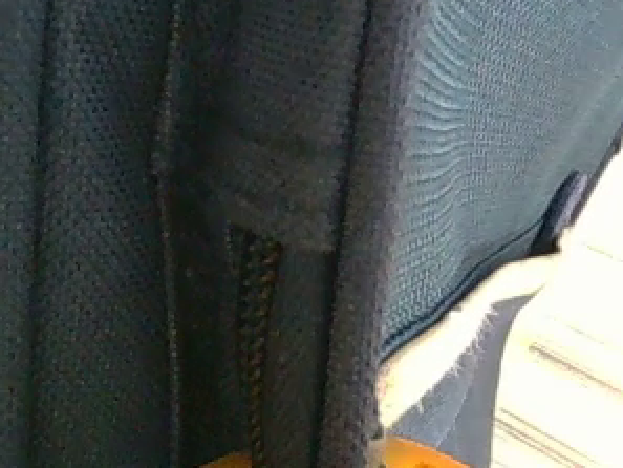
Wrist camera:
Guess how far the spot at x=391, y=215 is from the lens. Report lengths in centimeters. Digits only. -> 6.8
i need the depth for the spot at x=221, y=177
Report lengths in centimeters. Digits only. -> 7.6
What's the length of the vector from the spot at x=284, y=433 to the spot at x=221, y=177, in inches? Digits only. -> 1.0
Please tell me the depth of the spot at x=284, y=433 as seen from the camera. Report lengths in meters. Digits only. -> 0.077
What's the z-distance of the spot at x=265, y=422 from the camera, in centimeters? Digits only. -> 7.9
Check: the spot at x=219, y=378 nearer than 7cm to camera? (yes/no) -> No
